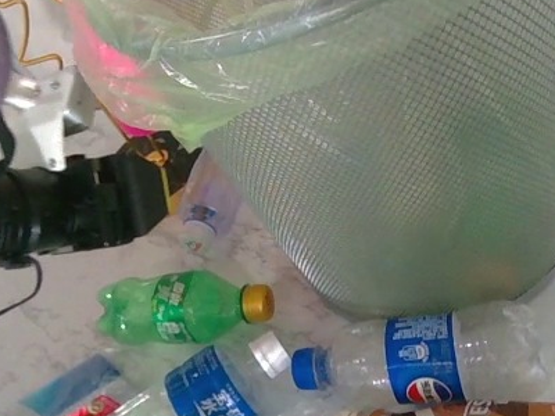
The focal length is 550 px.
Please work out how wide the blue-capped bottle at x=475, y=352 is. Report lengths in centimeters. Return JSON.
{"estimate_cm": 5.4}
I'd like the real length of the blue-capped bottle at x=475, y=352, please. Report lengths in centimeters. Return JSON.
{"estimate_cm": 15.3}
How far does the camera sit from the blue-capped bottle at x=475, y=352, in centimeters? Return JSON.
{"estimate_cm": 32.1}
